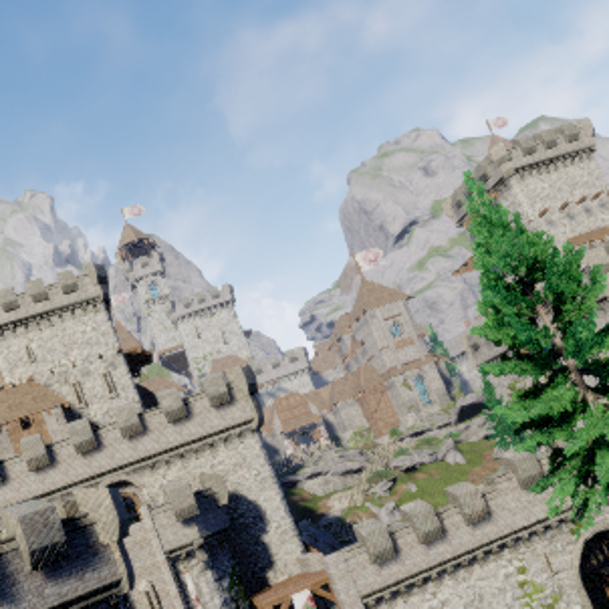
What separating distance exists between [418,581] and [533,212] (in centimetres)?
4464

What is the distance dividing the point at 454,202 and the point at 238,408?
44418mm

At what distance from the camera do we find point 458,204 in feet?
252

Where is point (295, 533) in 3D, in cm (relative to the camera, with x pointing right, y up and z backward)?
(-62, -1489, -3975)

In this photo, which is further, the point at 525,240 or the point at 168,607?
the point at 168,607

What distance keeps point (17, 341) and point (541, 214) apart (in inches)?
1989

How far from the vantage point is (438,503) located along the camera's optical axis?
65.5 m

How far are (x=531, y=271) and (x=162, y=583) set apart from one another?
25.1m

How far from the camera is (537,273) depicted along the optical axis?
19.8 meters

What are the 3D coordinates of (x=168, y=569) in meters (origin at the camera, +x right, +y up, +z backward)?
(-7.47, -14.60, -32.70)

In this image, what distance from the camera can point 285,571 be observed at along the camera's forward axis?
38.6 meters

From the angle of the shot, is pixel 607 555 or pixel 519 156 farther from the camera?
pixel 519 156

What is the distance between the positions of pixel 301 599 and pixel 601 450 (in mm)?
20848

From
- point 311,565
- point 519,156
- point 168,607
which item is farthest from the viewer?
point 519,156

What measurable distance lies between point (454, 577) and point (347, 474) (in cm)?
4031

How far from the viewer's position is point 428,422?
8019 centimetres

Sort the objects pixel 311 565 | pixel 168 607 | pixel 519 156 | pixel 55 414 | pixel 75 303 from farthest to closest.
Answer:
pixel 519 156 → pixel 75 303 → pixel 55 414 → pixel 311 565 → pixel 168 607

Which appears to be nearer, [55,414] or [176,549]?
[176,549]

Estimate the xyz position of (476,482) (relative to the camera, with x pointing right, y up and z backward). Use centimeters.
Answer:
(1777, -1918, -6774)

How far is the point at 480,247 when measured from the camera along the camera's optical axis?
2038cm

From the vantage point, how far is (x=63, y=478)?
36907 mm

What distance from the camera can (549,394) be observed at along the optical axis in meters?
18.9

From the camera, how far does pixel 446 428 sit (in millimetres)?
79680
